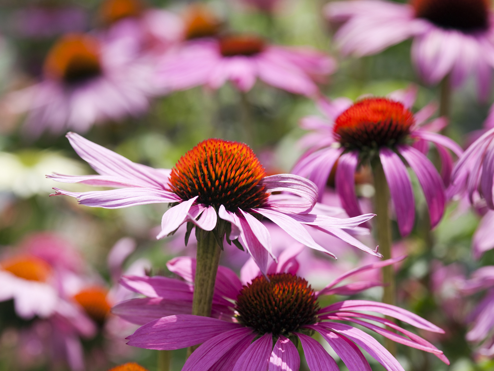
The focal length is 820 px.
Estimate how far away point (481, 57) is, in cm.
40.7
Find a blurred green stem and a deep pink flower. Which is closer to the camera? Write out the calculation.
Blurred green stem: at (384, 239), depth ≈ 32.0 cm
Deep pink flower: at (212, 194), depth ≈ 27.7 cm
Depths: 27.7 < 32.0
Closer: deep pink flower
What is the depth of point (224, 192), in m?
0.28
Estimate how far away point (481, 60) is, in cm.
40.5
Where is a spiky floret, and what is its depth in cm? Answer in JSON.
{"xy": [220, 175], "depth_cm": 28.0}
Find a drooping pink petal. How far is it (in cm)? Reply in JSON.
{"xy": [120, 197], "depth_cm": 25.6}
